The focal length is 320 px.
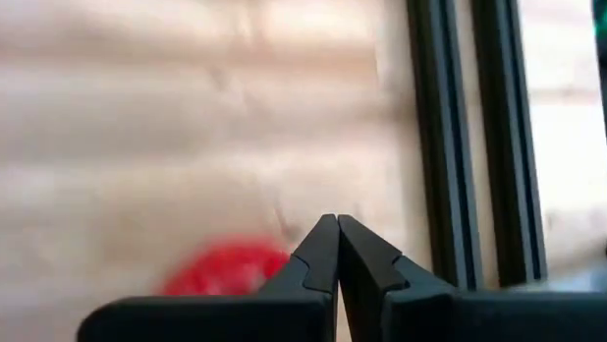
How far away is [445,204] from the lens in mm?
187

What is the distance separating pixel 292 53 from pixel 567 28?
0.230m

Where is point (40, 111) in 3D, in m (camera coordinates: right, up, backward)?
(-0.117, 0.026, -0.143)

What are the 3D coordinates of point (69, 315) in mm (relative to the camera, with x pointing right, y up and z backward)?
(-104, -64, -141)

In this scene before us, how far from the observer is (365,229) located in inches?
3.60

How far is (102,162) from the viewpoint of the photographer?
149 mm

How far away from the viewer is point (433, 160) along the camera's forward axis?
0.195 metres

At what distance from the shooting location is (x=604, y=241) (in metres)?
0.250

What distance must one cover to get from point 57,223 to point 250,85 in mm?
111

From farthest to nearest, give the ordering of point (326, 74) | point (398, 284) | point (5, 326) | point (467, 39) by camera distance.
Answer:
point (467, 39), point (326, 74), point (5, 326), point (398, 284)

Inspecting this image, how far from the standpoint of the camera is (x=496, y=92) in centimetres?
20.9

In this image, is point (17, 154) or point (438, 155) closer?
point (17, 154)

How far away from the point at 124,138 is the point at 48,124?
0.031m

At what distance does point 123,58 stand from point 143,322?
0.155 meters

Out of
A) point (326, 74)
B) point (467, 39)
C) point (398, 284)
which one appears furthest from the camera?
point (467, 39)

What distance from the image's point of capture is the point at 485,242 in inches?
8.32

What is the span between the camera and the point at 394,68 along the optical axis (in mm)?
200

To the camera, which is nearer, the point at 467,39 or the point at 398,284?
the point at 398,284

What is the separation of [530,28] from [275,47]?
196mm

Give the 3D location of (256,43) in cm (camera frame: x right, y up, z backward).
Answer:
(-2.5, 6.9, -17.5)

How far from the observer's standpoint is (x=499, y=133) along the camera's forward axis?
20.8cm

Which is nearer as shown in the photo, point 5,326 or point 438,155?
point 5,326
